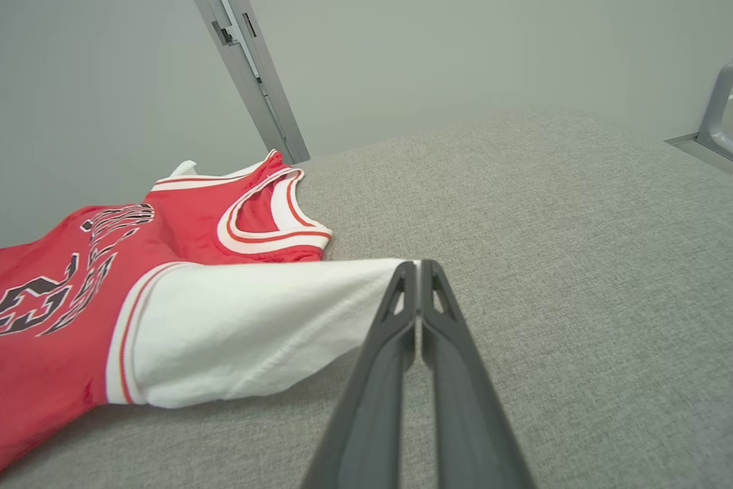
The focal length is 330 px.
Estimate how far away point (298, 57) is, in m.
0.556
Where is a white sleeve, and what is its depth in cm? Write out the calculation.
Pixel: (245, 324)
Endpoints: (264, 263), (268, 394)
Size in the image = sqrt((268 - 264)**2 + (394 - 263)**2) = 131 px
Actual size ~ 5.3 cm
Distance from the camera = focal length * actual size / size in the image = 330 * 5.3 / 131 = 13.4 cm
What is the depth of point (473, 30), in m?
0.581
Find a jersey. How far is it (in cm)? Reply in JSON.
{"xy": [67, 377], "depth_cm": 15.2}
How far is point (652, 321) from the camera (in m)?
0.160
